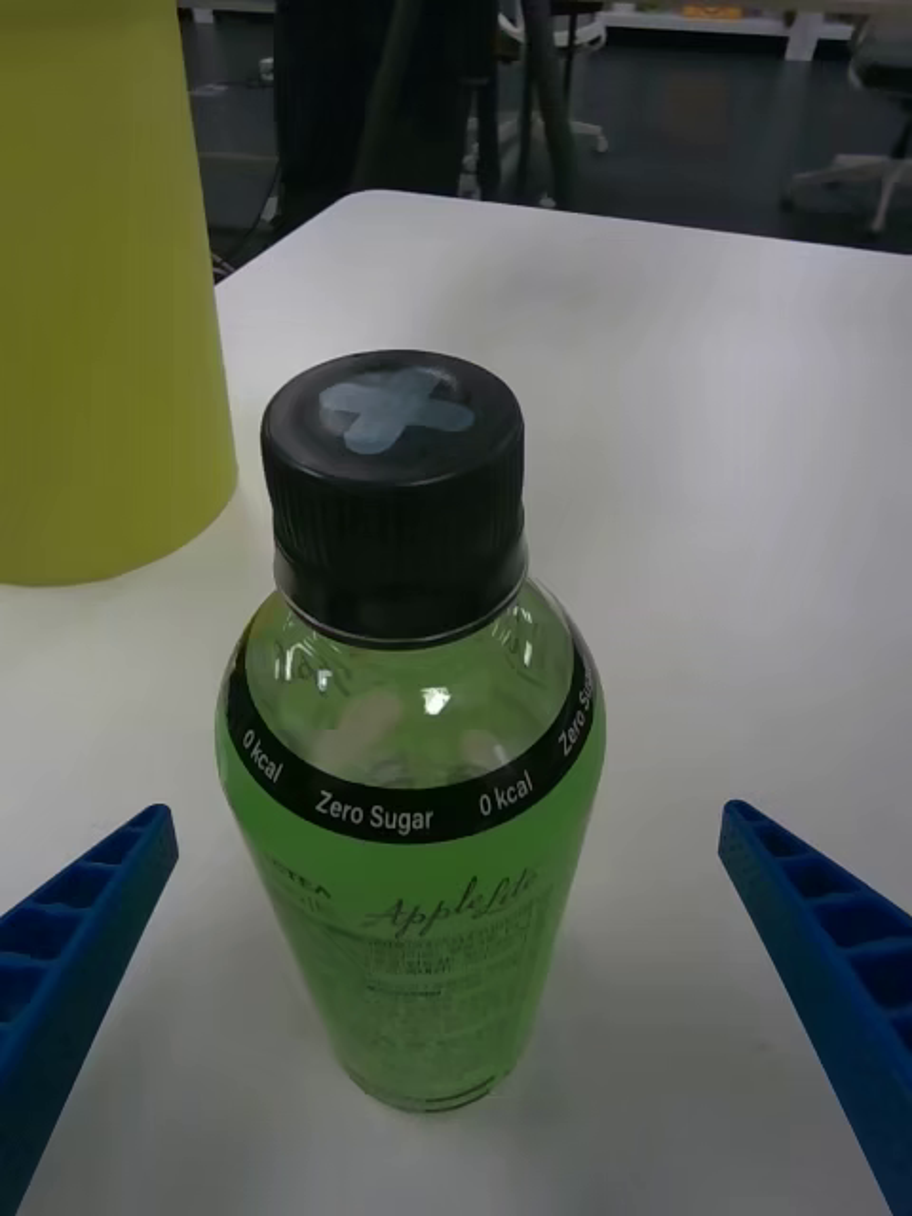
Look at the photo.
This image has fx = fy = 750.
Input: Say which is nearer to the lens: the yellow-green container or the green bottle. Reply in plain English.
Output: Between the yellow-green container and the green bottle, the one closer to the camera is the green bottle.
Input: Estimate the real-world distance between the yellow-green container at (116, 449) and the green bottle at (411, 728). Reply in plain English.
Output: From the yellow-green container at (116, 449) to the green bottle at (411, 728) it is 28.3 cm.
